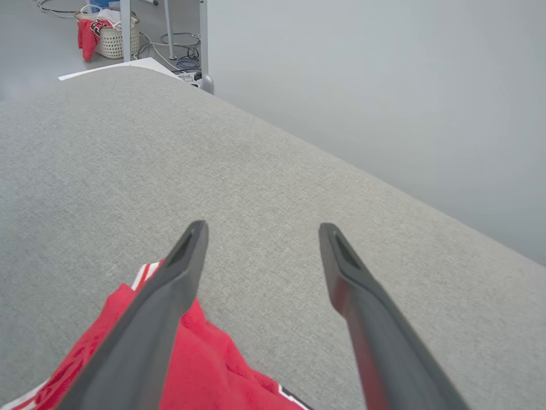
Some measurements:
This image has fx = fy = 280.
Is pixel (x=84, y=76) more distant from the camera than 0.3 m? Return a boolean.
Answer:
True
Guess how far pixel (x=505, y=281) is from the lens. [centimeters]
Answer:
I'd say 33.4 cm.
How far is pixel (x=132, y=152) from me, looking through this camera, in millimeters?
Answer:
361 mm or so.
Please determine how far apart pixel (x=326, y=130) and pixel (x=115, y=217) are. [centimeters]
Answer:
It's about 51.9 cm.
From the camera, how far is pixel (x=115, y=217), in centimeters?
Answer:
Somewhere near 29.2 cm.
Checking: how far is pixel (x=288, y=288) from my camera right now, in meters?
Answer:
About 0.269 m from the camera.
